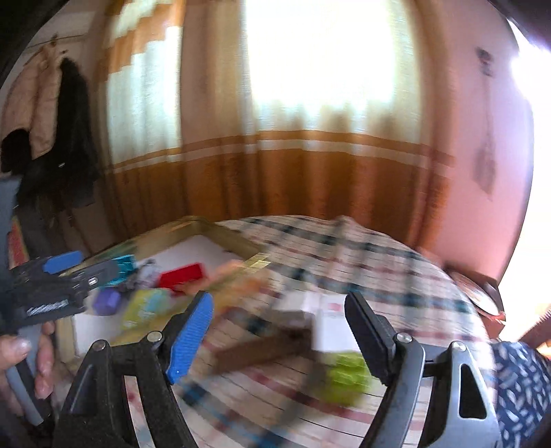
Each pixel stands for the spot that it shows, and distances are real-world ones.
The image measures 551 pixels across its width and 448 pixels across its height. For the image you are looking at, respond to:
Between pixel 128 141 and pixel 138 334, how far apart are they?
126.4 centimetres

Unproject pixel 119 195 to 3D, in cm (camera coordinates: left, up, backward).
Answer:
(108.4, 28.9, -112.9)

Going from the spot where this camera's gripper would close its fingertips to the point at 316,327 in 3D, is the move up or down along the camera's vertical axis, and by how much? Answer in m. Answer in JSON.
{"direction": "down", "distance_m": 0.049}

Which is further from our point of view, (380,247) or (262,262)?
(380,247)

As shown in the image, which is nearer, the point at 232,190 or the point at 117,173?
the point at 232,190

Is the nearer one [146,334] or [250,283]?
[146,334]

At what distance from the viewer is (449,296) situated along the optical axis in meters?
0.21

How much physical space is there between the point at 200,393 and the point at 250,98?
748 millimetres

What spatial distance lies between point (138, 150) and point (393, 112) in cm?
120.2

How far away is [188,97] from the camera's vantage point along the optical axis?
58.6 centimetres

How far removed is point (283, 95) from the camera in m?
0.57

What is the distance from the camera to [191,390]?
0.15 meters

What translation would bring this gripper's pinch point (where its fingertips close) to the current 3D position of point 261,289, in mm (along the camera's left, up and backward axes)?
(23, -32, -146)

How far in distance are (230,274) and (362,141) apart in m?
0.52

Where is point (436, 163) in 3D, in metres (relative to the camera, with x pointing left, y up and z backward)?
(-0.426, 0.198, -0.427)

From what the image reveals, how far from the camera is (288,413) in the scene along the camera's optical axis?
0.427ft

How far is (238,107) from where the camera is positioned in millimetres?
641

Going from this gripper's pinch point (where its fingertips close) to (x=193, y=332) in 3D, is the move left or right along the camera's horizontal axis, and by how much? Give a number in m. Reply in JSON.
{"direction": "left", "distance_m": 0.040}

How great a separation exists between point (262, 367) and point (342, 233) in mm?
270

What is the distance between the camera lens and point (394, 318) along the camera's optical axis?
0.21 meters

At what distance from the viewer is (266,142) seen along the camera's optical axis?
636 mm

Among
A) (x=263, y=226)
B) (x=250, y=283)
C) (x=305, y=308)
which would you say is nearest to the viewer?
(x=305, y=308)

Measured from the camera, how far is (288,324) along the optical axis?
194mm

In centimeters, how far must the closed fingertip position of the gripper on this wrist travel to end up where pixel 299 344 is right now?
9.1

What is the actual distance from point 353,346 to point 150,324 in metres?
0.18

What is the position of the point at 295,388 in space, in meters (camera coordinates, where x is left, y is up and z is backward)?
(-0.015, -0.133, -0.152)

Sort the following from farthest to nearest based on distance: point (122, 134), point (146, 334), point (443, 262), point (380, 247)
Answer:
point (122, 134)
point (443, 262)
point (380, 247)
point (146, 334)
